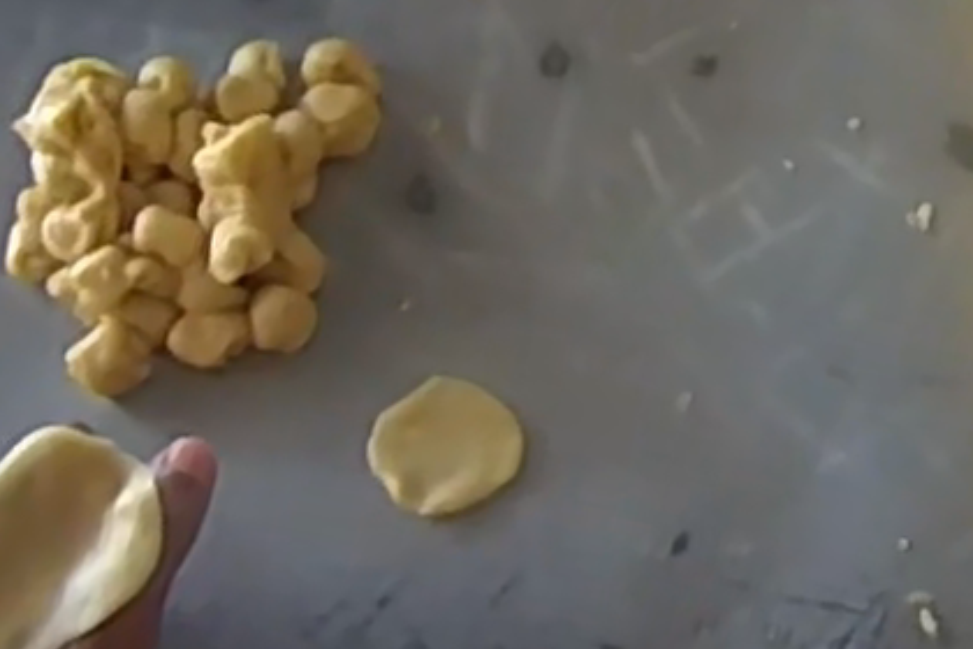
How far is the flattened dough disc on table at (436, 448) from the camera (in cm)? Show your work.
Edges: (385, 492), (508, 406)
True size ≈ 5.0 cm
Size in the image = √((508 − 385)² + (492 − 406)²) = 150 px
Focal length ≈ 1560 px
Distance from the camera = focal length × true size ÷ size in the image = 1560 × 5.0 ÷ 150 = 52.0 cm
